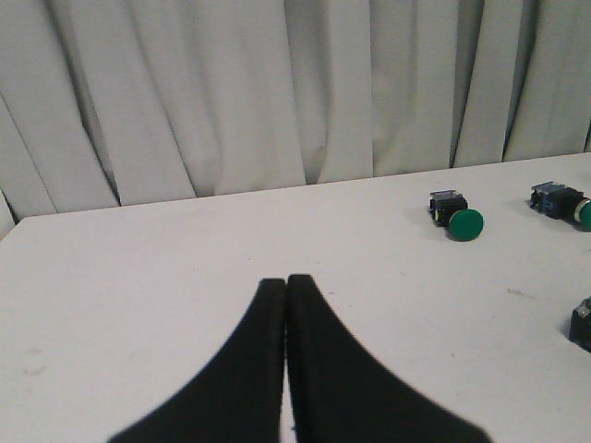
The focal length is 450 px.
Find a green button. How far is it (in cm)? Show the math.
Position in the image: (466, 221)
Edges: (449, 224), (483, 224)
Apparent size = 483 - 449 = 34 px
Actual size ≈ 3.6 cm
Distance = focal length · actual size / apparent size = 450 · 3.6 / 34 = 47.6 cm
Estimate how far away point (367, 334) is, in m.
0.391
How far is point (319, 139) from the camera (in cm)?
65.4
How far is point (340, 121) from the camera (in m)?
0.625
